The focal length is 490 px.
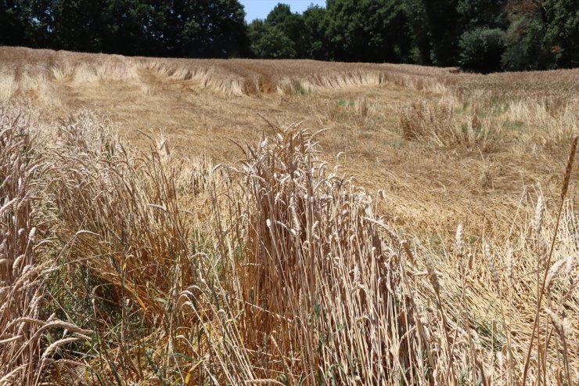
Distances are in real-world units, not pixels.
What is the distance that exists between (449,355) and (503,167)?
3.79m

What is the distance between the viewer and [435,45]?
105 feet

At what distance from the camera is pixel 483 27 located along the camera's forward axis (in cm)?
2741

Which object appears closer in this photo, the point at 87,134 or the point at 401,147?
the point at 87,134

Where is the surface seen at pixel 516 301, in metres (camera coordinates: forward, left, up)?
(2.36, -1.09, -0.52)

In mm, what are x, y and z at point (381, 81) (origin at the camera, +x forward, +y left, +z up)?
(14516, -2710, 3275)

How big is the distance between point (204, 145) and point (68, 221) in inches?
136

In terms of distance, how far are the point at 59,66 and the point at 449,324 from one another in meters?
15.0

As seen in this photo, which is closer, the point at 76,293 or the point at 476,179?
the point at 76,293

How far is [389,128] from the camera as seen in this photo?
7117mm

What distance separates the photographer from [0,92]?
1005 centimetres

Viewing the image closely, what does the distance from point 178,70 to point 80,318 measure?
42.3ft

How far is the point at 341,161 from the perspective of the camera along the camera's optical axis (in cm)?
487

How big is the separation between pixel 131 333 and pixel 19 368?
0.92 m

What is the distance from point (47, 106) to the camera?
28.2 feet

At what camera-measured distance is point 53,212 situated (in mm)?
2861

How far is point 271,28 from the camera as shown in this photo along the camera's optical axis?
5753cm

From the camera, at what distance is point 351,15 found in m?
47.7

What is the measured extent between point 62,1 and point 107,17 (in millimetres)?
3205

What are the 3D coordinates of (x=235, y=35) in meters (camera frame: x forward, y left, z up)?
(45.53, 4.96, 14.54)

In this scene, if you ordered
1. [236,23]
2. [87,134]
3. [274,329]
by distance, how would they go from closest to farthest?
1. [274,329]
2. [87,134]
3. [236,23]

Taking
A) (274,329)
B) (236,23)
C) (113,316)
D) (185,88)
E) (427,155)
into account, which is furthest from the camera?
(236,23)

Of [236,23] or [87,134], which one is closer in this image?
[87,134]
